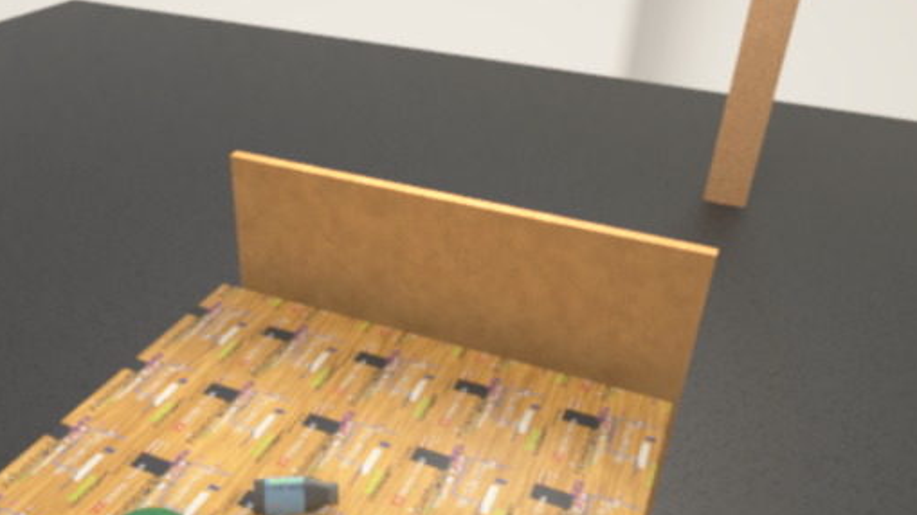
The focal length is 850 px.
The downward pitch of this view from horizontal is 30 deg.
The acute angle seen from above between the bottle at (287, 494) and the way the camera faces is 79 deg.
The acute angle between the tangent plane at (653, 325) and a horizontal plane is 90 deg.
